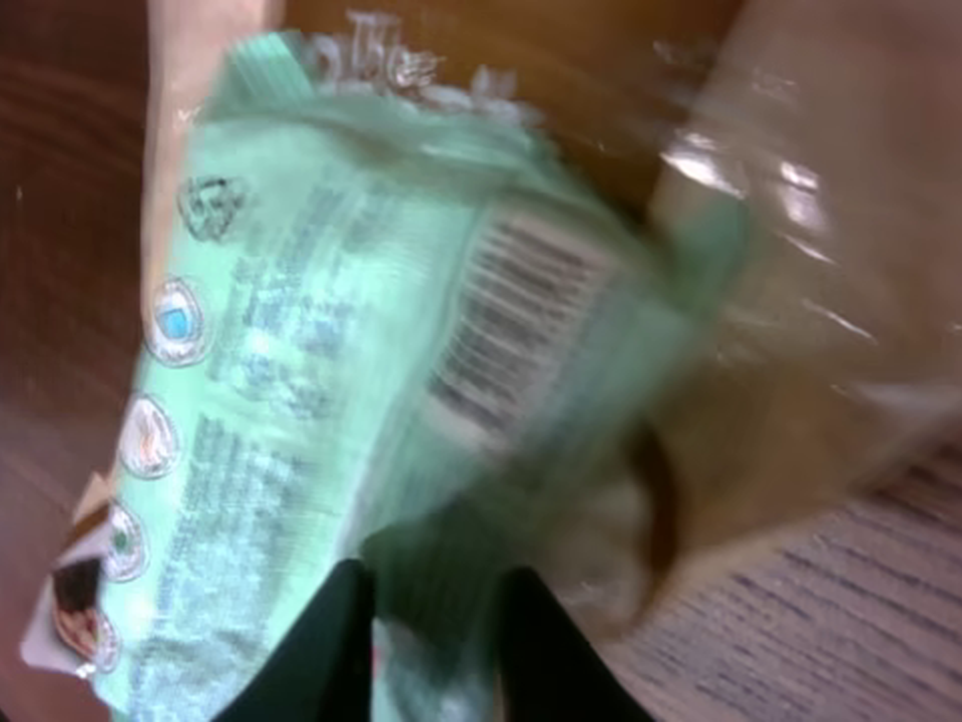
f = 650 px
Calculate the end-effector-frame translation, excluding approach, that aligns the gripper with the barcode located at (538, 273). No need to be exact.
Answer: right: 10 mm, up: 47 mm
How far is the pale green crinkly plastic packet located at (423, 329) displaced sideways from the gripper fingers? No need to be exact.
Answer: left: 4 mm
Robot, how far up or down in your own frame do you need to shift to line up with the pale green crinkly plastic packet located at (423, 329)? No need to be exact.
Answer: up: 38 mm
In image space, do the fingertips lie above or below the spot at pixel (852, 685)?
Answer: above
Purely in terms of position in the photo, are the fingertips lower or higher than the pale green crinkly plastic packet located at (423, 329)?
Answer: lower
